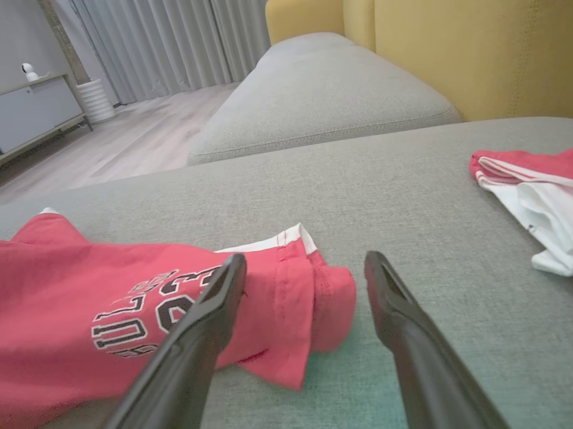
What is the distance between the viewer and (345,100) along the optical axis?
1.950 ft

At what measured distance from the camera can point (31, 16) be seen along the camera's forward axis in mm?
2555

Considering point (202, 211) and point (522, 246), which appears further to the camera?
point (202, 211)

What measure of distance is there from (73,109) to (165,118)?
0.782m

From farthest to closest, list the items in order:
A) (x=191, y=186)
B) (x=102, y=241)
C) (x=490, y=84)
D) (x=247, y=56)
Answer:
(x=247, y=56), (x=490, y=84), (x=191, y=186), (x=102, y=241)

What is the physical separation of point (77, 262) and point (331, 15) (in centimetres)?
269.5

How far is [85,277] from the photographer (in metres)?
0.173

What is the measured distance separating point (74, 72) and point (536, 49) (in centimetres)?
358.9

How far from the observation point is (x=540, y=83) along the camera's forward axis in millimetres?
428

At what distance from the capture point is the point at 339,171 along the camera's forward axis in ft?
0.959

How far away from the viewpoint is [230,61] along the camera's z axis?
3.378m

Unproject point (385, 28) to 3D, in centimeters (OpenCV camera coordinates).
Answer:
(37.4, -70.5, 113.8)

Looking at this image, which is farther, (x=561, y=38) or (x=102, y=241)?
(x=561, y=38)

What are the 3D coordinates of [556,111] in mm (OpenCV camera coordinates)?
(420, -163, 437)

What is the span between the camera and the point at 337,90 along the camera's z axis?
2.125 feet

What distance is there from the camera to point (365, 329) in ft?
0.481

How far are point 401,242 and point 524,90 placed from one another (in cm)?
43.9

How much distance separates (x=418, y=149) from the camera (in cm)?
31.0

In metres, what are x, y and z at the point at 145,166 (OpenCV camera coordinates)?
(-0.755, -0.256, 1.641)

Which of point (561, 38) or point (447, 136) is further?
point (561, 38)

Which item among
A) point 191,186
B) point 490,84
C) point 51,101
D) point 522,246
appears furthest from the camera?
point 51,101

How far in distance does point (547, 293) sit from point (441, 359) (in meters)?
0.132

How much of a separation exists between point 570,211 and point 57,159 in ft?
8.902
